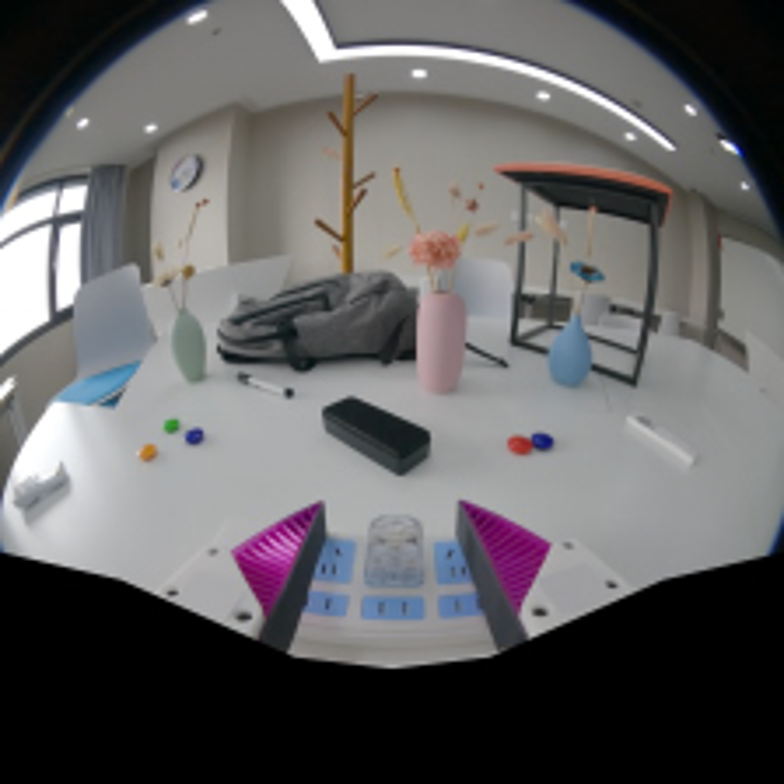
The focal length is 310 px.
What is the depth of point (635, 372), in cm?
51.1
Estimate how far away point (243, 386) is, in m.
0.511
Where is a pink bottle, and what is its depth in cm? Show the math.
Location: (442, 316)
Edges: (441, 295), (441, 390)
Apparent size = 390 - 295 = 95 px
True size ≈ 14.6 cm
Depth = focal length · true size / apparent size = 310 · 14.6 / 95 = 47.6 cm
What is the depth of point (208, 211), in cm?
189.1
